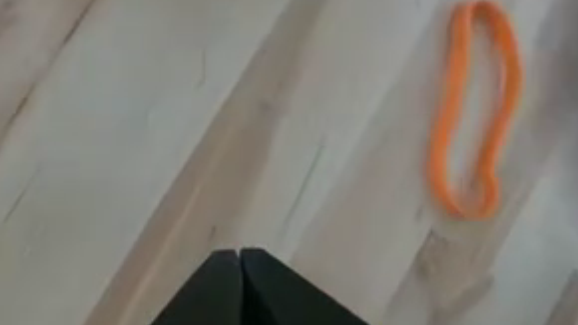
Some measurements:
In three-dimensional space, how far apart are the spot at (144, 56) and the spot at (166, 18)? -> 1.2 cm
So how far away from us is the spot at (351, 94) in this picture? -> 20.9 cm
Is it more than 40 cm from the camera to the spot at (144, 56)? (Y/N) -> N
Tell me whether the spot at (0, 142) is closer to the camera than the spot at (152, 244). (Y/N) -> Y
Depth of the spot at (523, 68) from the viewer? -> 24.9 cm
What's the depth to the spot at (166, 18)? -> 17.4 cm
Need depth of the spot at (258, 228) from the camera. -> 19.5 cm
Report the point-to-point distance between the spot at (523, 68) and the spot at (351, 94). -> 7.6 cm
